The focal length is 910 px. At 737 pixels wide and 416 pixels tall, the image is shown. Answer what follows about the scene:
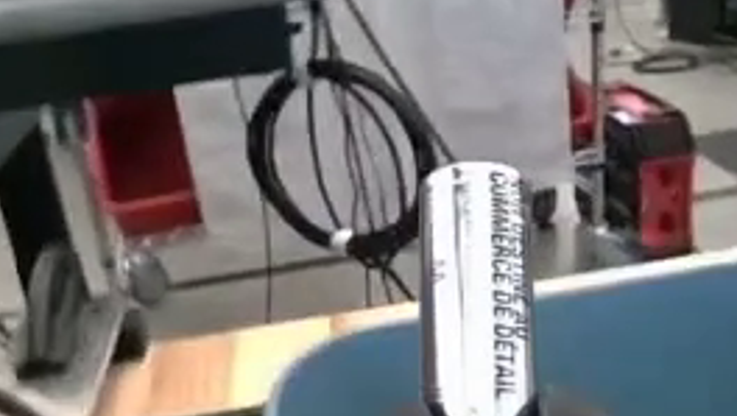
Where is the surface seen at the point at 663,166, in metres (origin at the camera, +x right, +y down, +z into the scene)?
(0.706, -0.097, 2.181)

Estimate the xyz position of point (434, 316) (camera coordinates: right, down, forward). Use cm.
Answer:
(0.8, 1.3, 11.0)

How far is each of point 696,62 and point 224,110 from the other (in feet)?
9.96

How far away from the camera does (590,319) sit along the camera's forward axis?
267mm

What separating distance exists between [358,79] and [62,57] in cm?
49.6

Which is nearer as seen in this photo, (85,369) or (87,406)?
(87,406)

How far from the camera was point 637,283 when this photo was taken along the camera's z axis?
10.54 inches

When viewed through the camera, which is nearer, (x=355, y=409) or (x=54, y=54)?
(x=355, y=409)

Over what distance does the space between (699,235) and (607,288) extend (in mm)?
2361

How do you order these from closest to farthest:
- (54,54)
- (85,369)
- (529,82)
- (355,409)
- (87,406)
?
(355,409), (87,406), (85,369), (54,54), (529,82)

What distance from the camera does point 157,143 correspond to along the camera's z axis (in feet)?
6.28

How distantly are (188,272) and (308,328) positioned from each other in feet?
6.88

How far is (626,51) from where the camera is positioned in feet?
14.47

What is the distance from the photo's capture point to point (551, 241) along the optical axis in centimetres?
237.2

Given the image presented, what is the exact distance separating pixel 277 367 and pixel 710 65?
13.465ft

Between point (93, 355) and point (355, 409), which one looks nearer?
point (355, 409)

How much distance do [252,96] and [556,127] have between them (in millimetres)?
986

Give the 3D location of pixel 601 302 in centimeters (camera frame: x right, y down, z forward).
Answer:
(6.9, 2.8, 26.7)

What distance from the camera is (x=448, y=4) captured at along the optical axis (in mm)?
1879

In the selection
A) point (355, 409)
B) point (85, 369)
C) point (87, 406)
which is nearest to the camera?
point (355, 409)

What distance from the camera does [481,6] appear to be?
74.63 inches

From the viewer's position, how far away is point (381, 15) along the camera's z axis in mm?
1860

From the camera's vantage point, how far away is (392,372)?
0.852 feet
